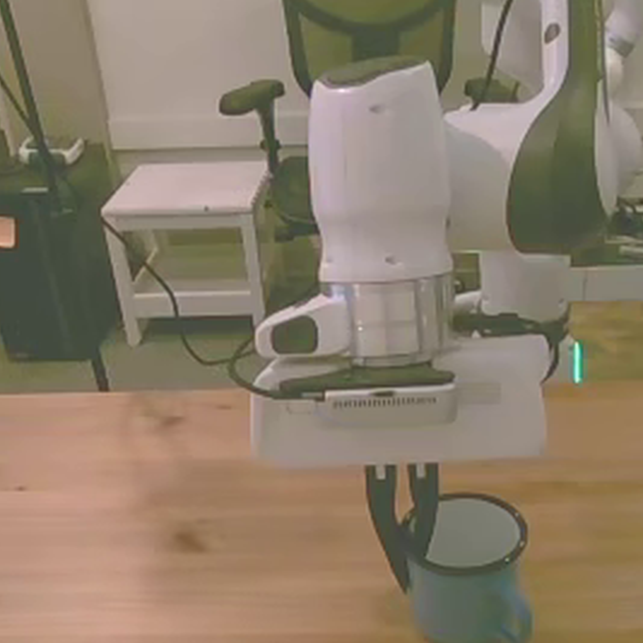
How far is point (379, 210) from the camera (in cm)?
56.2
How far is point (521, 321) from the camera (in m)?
0.613
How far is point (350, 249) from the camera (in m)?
0.577
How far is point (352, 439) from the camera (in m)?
0.634
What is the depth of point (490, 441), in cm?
62.5
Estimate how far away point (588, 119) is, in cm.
59.7
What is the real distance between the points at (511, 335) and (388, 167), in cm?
13.7
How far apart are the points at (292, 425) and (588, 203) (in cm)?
24.0
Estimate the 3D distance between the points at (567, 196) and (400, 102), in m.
0.121
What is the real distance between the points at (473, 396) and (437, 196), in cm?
13.0
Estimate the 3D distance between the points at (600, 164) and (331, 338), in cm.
20.3
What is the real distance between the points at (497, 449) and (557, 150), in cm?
19.2
